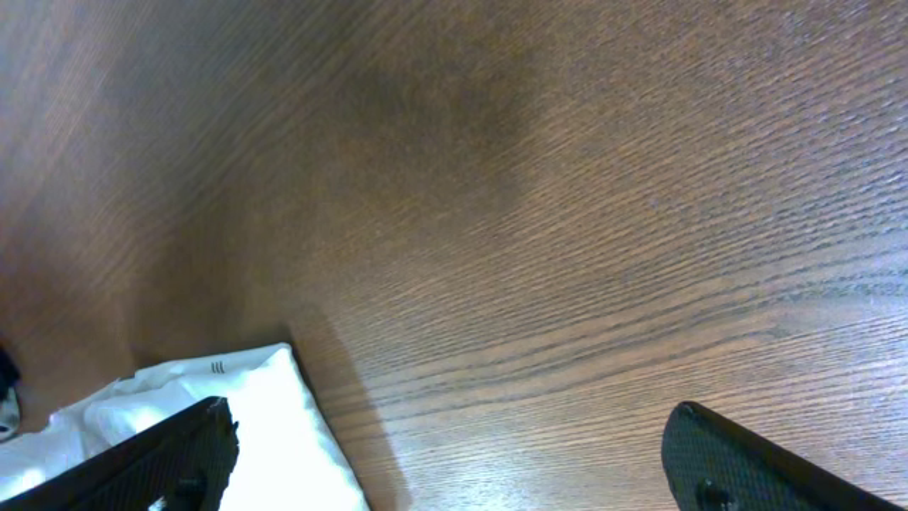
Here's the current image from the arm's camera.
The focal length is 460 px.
the white cloth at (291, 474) L-R distance from jaws (inches; use signs: + is left) = 4
TCP to the white cloth along tool axis (inches) = 5
Image vertical correction to aim the gripper at the white cloth = down
